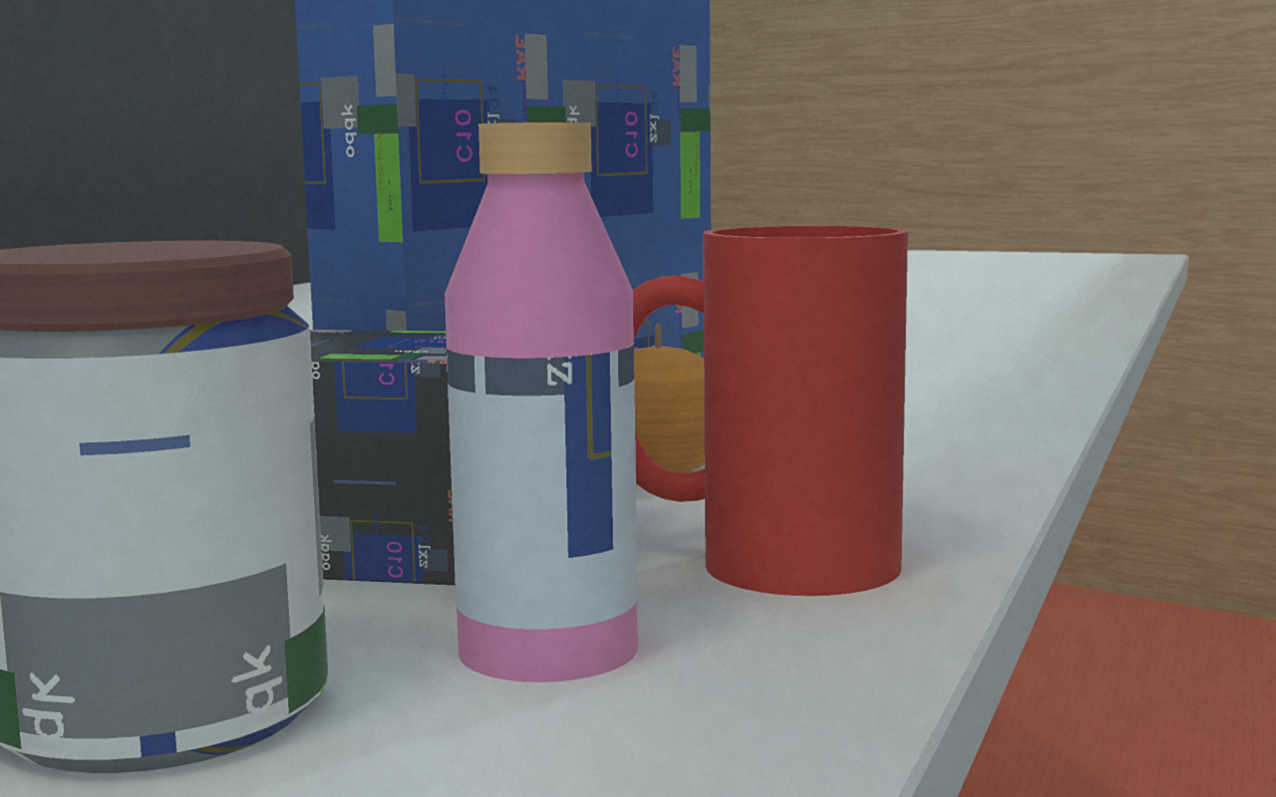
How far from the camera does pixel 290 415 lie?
13.59 inches

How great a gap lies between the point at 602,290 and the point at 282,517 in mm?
100

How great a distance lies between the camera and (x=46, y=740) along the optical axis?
32.9cm

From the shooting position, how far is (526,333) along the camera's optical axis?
371mm

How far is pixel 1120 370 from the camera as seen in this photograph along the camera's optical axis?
88.9 cm

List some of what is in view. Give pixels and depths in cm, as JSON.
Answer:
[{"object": "jar", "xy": [156, 504], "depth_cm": 32.1}]

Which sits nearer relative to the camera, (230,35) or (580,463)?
(580,463)

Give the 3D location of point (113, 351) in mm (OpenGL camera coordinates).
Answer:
(-114, 10, -314)

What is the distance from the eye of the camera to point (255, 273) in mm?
335

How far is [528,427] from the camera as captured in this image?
0.38 m

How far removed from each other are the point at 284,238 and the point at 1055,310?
77.4 cm

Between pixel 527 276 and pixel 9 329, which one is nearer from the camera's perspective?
pixel 9 329

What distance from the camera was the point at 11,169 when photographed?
3.788 ft

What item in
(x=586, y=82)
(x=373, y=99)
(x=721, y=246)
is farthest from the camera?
(x=586, y=82)

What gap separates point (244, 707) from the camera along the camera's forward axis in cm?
34.0

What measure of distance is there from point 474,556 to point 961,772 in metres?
0.14

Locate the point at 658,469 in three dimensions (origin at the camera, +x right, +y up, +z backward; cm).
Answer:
(0.7, -2.4, -49.1)

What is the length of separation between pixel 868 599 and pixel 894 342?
0.08 meters
